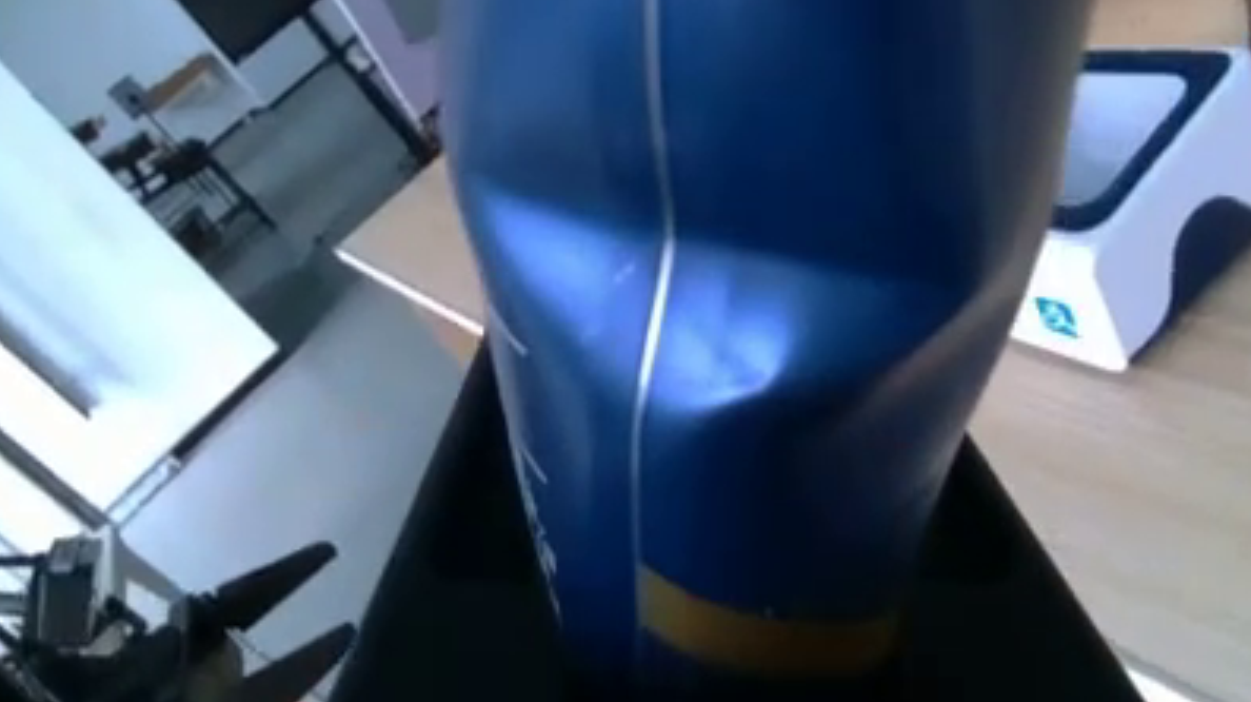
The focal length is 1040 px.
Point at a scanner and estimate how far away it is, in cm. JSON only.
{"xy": [1151, 200], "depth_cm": 37.0}
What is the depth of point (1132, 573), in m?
0.332
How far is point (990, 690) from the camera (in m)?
0.073
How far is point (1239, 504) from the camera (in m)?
0.327
